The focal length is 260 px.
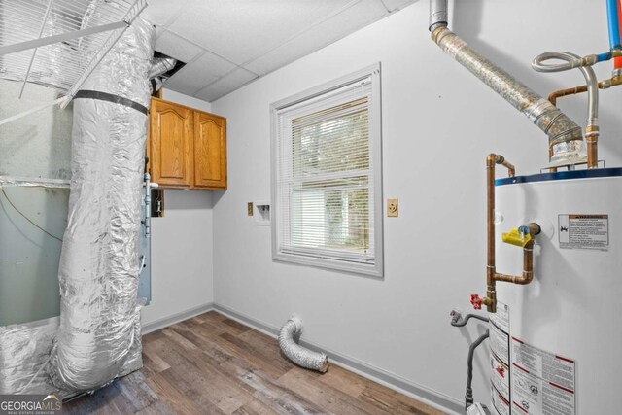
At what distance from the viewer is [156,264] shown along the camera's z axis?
277 centimetres

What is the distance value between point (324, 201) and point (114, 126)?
5.27 ft

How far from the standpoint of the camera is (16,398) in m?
1.48

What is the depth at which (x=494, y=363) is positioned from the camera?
1.00 m

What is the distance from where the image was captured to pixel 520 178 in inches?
34.7

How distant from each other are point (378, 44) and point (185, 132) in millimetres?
2012

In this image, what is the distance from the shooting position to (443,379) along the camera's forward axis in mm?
1584

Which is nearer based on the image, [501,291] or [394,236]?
[501,291]

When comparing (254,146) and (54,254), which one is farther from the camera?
(254,146)

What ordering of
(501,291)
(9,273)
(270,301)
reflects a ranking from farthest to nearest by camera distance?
(270,301) > (9,273) > (501,291)

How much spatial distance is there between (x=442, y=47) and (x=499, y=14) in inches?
12.6

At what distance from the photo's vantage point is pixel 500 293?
0.96 metres

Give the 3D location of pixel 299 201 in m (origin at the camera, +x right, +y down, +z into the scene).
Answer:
(-0.11, -0.06, 2.46)

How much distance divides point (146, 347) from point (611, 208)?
3.15 m

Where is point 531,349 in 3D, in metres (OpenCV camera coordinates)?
(0.72, 0.47, 0.84)

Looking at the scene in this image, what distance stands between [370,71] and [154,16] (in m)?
1.58

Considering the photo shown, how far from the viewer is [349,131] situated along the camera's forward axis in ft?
6.85

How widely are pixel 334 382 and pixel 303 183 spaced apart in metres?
1.62

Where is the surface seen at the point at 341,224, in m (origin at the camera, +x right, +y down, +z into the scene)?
(0.26, 0.15, 2.16)

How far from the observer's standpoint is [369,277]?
192 cm

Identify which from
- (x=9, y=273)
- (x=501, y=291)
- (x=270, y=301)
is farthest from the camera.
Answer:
(x=270, y=301)

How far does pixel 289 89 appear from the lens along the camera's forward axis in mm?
2436

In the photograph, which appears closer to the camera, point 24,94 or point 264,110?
point 24,94
